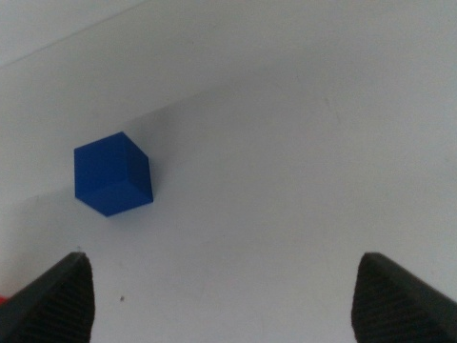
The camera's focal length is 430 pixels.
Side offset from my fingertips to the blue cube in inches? 3.2 left
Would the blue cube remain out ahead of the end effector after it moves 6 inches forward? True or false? True.
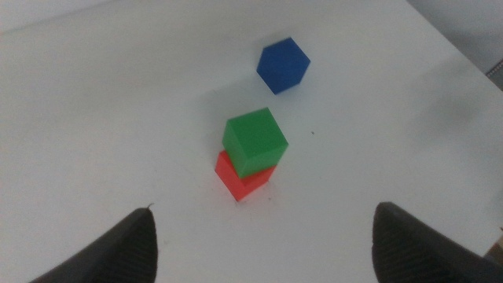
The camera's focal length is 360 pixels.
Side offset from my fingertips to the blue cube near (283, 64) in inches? 1.7 right
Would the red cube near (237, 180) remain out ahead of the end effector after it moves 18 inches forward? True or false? False.
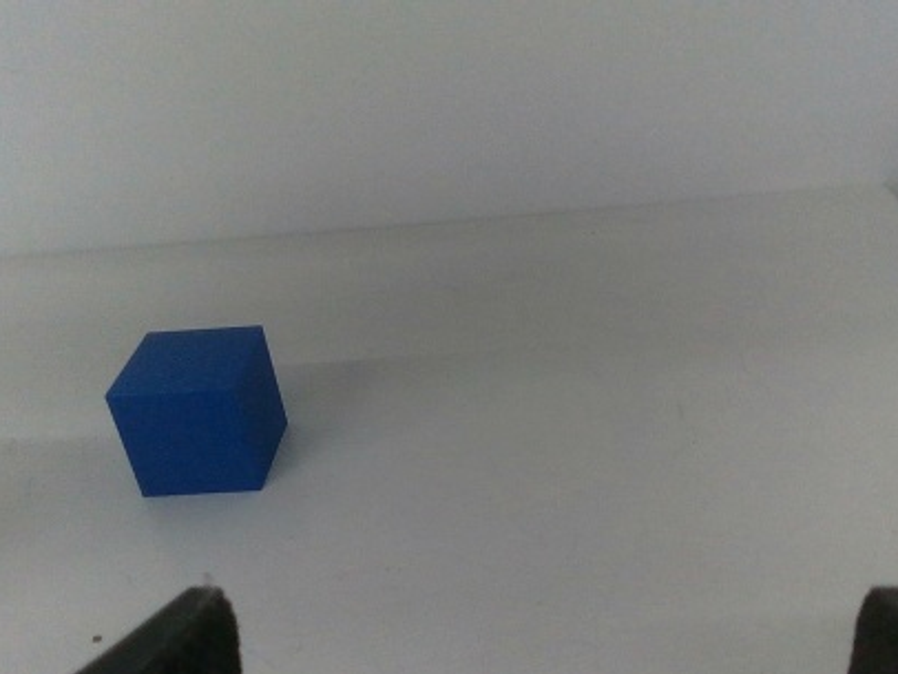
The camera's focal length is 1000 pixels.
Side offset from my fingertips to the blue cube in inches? 4.9 left
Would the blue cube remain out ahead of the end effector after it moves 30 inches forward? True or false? False.
